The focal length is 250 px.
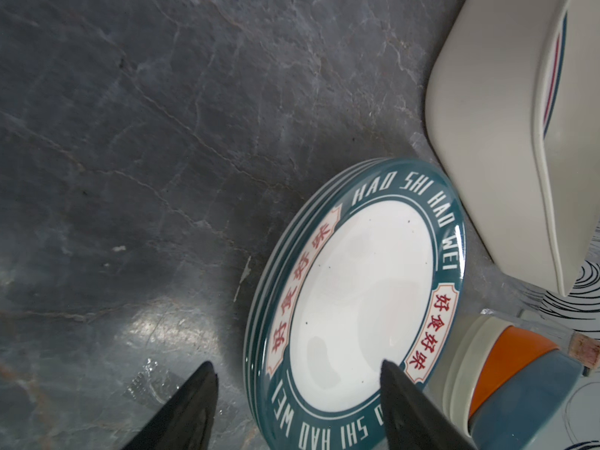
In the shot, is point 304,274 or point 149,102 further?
point 304,274

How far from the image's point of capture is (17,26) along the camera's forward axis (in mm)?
80

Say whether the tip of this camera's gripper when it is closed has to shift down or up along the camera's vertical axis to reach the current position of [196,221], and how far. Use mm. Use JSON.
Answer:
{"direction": "up", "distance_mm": 54}

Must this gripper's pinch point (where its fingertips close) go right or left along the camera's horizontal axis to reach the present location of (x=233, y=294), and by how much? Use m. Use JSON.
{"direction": "left", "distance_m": 0.036}

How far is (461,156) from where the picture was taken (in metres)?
0.20

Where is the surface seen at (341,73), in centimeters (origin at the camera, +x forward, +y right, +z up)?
(15.5, 2.5, 8.6)

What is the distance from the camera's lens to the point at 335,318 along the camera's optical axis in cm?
17.6

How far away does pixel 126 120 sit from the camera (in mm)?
100

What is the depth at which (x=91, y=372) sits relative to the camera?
10.8 centimetres

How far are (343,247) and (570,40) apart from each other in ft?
1.30

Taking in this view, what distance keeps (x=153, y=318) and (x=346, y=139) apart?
146mm

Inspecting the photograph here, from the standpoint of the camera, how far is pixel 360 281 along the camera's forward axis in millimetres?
180

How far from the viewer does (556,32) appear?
13.0 centimetres

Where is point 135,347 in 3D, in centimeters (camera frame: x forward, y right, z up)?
(11.6, -7.7, -5.3)

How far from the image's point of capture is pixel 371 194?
151 mm

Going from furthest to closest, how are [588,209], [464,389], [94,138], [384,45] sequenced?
[588,209] → [464,389] → [384,45] → [94,138]

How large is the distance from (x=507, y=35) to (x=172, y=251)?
0.22 metres

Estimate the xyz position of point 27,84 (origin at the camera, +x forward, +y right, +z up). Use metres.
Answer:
(0.084, -0.090, 0.044)

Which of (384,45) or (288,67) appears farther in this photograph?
(384,45)

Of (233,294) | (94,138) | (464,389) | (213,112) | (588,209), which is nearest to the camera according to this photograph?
(94,138)

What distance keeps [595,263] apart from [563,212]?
47.0 centimetres

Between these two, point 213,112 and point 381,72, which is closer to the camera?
point 213,112

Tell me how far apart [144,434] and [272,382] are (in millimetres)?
79

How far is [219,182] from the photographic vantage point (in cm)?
12.5

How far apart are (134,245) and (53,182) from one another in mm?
34

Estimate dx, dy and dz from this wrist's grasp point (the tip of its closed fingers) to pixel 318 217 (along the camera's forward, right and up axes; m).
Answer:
(0.025, 0.010, 0.056)

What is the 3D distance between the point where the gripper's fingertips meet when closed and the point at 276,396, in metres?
0.05
